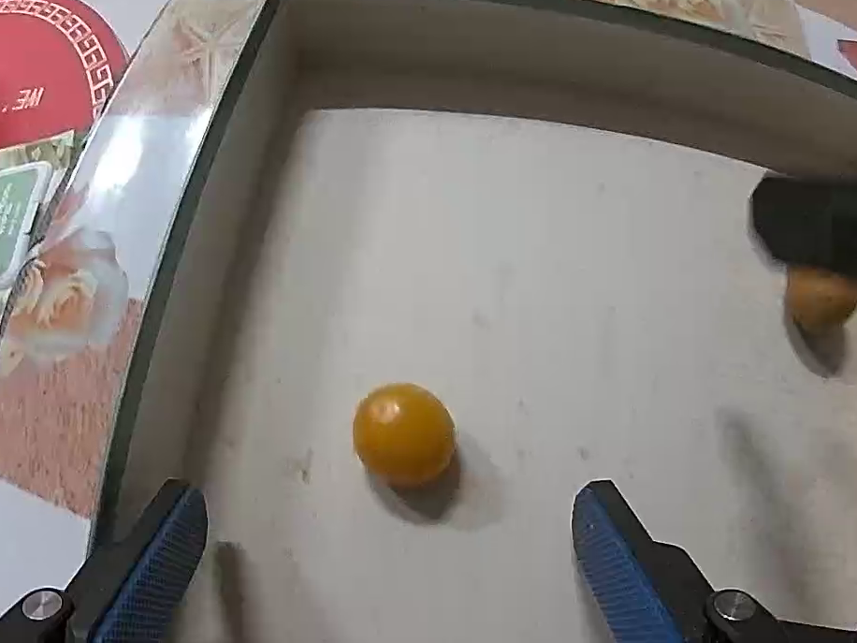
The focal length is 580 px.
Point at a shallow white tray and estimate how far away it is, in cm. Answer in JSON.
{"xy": [570, 67], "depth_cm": 15.6}
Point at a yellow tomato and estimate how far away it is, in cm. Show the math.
Pixel: (402, 432)
Endpoints: (394, 384), (415, 492)
Size in the image = √((415 - 394)² + (492 - 384)²) = 110 px
True size ≈ 2.4 cm
Depth = focal length × true size / size in the image = 580 × 2.4 / 110 = 12.7 cm
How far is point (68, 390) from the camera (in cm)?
14.8
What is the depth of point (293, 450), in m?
0.14
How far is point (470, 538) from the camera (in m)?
0.12
